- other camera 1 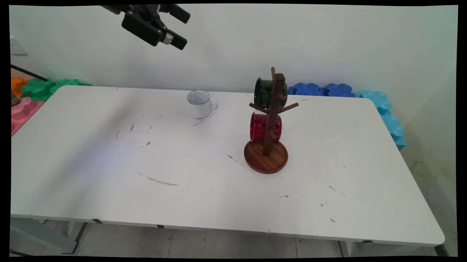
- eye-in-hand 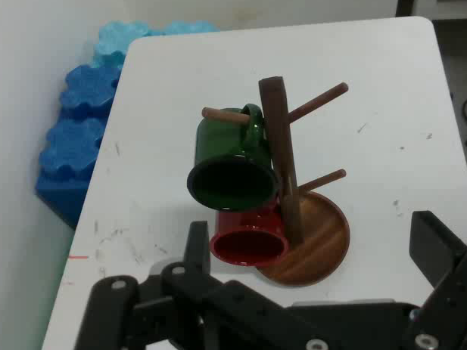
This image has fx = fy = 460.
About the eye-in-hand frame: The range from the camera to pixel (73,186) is eighty-five centimetres.
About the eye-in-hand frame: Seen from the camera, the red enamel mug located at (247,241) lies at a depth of sixty-three centimetres.
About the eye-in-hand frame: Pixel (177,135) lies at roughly eighty-one centimetres from the camera.
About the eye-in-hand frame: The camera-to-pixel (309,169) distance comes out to seventy-three centimetres.
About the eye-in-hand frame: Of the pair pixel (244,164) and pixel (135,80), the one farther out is pixel (135,80).
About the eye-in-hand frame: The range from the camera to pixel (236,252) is sixty-one centimetres.
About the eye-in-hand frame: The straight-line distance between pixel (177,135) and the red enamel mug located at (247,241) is twenty-seven centimetres.
